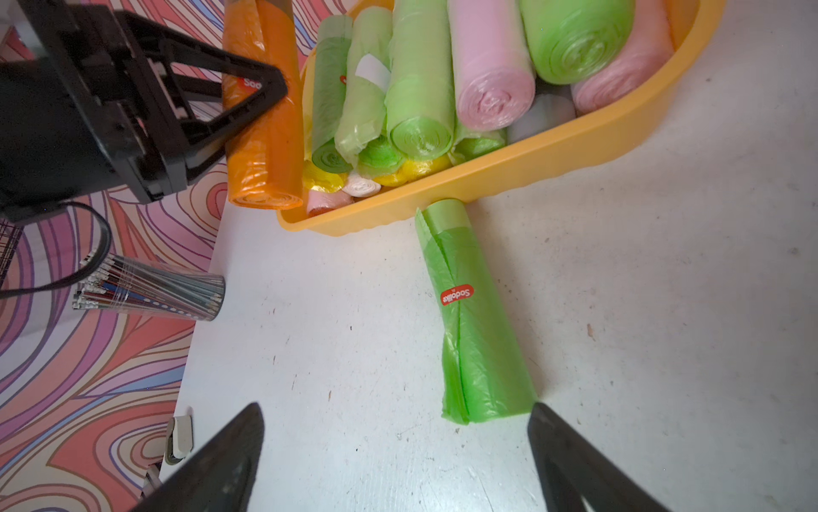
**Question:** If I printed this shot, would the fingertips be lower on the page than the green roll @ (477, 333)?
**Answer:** yes

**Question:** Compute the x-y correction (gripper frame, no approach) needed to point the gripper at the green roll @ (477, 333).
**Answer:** 5.3 cm to the right / 3.7 cm down

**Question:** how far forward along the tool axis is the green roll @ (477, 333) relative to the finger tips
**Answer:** ~8.3 cm

